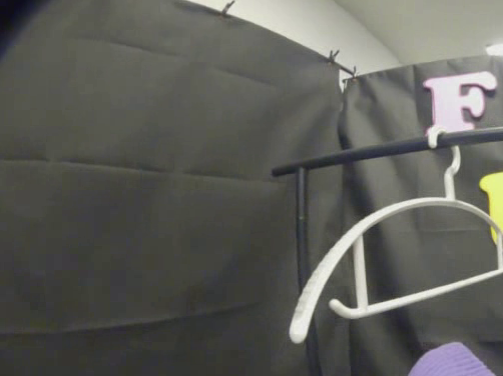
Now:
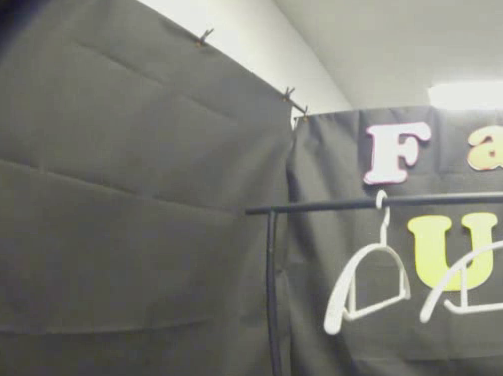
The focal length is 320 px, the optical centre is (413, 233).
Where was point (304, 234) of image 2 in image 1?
[361, 199]
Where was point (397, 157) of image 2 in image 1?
[461, 109]
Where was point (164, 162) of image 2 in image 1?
[194, 134]
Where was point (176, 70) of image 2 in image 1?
[199, 44]
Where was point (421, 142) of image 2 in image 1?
[486, 92]
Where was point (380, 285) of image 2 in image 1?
[452, 256]
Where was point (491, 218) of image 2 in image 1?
out of view
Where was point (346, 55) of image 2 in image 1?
[394, 21]
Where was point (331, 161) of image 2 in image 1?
[388, 119]
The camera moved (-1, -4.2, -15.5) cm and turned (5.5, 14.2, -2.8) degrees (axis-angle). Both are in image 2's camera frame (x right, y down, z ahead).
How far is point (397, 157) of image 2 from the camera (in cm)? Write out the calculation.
Match in image 1: (461, 109)
Lens distortion: too large to triangulate
Depth by eye: about 127.8 cm
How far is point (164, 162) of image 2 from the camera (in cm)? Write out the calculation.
Match in image 1: (194, 134)
Lens distortion: too large to triangulate
Depth by eye: about 68.6 cm
